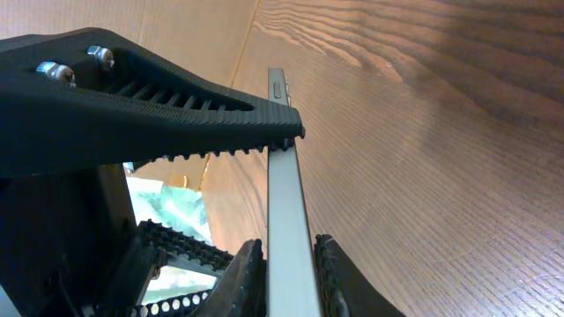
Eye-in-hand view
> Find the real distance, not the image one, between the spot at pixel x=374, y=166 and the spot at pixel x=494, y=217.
~101 mm.
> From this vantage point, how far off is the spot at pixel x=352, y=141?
~283 mm.
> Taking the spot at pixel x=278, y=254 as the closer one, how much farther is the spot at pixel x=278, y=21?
~444 mm.
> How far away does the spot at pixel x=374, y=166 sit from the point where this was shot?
~251 mm.
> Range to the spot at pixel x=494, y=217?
~162 mm.
